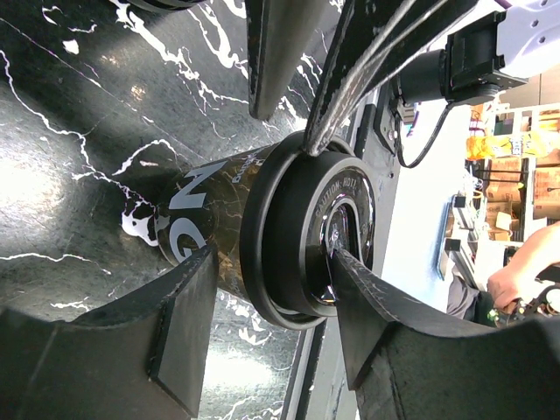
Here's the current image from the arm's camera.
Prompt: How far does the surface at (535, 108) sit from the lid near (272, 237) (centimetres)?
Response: 428.2 centimetres.

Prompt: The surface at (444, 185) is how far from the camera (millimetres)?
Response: 748 millimetres.

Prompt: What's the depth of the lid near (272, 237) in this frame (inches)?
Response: 5.1 inches.

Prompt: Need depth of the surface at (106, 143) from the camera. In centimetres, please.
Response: 17.3 centimetres.

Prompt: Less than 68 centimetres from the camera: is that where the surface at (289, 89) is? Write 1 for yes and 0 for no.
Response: 1

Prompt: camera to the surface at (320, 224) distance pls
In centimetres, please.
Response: 13.6 centimetres.

